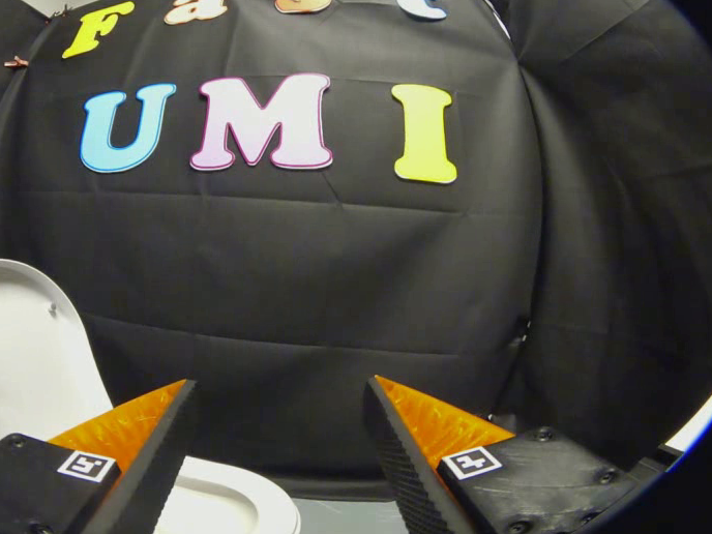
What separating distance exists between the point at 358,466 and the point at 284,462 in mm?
198

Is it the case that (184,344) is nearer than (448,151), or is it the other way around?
(184,344)

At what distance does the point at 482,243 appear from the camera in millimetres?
831

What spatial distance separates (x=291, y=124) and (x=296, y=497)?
1142 millimetres

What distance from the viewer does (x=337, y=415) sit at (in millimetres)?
769

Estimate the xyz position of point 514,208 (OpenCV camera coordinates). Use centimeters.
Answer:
(44.0, -17.0, 84.3)

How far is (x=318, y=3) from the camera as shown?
862 mm

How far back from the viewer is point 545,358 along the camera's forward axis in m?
0.800

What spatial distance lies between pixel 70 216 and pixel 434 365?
1118 mm

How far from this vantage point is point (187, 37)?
0.799 meters

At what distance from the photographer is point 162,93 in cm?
77.6

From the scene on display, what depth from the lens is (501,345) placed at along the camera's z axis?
0.830 metres

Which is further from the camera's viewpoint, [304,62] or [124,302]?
[304,62]

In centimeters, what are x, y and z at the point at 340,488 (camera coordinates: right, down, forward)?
(0.2, 68.8, 73.1)

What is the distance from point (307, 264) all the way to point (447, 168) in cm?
46.0

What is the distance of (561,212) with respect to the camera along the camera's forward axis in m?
0.794
